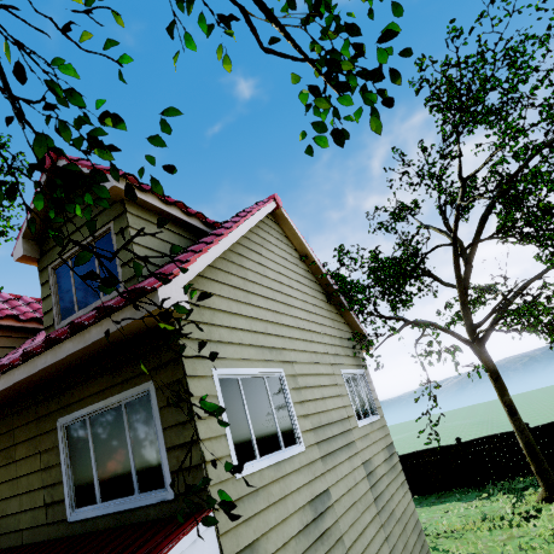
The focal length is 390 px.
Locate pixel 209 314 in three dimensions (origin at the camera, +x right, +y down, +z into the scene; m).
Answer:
(-0.96, 0.56, 5.42)

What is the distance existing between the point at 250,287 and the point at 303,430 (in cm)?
263

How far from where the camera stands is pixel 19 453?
18.6ft

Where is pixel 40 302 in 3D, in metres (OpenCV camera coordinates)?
(-6.31, 0.73, 10.18)

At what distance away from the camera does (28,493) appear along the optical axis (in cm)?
542

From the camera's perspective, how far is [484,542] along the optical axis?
33.4 ft

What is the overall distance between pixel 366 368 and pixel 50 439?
25.4ft

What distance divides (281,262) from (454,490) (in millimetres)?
14388

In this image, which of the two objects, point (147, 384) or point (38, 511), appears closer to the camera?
point (147, 384)

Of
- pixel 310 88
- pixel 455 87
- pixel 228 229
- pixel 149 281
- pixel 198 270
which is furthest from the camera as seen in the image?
pixel 455 87

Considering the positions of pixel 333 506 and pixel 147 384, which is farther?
pixel 333 506

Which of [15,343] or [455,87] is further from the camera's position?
[455,87]

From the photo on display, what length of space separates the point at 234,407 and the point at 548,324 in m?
9.67

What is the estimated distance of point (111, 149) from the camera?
3622 millimetres

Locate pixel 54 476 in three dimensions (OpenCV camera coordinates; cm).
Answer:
(-319, 287, 519)

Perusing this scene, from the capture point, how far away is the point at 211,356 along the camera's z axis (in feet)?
13.7

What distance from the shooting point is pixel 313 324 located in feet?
29.0

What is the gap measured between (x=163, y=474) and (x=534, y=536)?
10948 mm

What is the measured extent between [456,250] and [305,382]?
9.23m

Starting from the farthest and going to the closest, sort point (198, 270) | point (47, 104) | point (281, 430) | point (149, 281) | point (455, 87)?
point (455, 87) > point (281, 430) > point (198, 270) > point (149, 281) > point (47, 104)

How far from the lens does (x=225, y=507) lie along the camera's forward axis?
3.01 metres

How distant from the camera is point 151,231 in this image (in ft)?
19.2

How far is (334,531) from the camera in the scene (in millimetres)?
5820
